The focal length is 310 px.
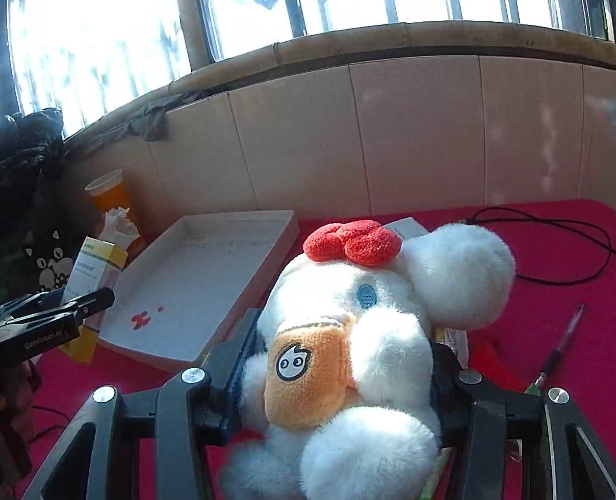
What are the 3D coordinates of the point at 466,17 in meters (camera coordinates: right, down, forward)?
(0.323, -0.491, 0.462)

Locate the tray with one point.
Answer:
(252,271)

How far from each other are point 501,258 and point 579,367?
0.242 meters

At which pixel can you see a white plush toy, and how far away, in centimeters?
(359,367), 7.0 centimeters

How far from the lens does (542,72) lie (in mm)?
322

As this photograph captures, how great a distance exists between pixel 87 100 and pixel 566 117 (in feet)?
3.789

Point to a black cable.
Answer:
[609, 249]

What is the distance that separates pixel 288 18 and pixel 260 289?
523 millimetres

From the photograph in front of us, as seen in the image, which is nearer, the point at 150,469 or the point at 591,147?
the point at 150,469

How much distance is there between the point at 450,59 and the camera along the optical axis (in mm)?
358

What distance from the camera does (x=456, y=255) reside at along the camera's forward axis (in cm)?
8.5

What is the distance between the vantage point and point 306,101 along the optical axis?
0.441m

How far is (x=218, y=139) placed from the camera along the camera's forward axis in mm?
501

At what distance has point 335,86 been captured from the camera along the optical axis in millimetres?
419

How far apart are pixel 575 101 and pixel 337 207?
1.512ft

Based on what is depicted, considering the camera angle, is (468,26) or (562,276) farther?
(468,26)

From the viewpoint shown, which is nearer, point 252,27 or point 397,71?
point 397,71

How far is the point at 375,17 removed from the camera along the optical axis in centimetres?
52.4

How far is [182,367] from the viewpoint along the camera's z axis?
284mm

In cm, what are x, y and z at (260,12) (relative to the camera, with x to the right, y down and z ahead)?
(-10.9, -49.3, 51.5)
